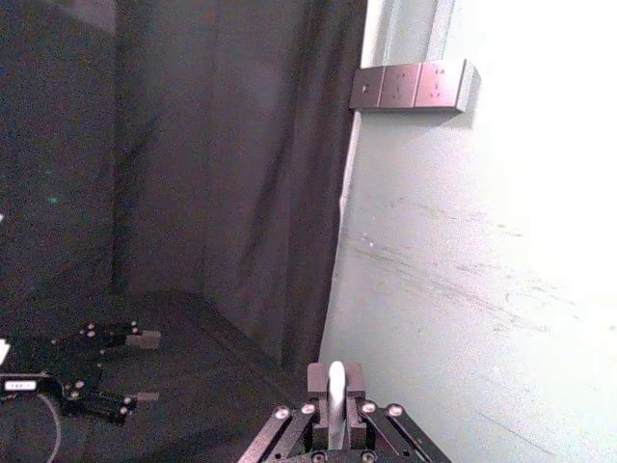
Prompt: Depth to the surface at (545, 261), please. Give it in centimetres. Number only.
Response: 59.8

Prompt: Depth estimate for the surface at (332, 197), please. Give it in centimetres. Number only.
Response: 87.8

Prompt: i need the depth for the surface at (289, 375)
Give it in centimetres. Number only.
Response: 59.7

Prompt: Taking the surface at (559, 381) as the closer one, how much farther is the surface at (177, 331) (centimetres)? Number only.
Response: 10.0

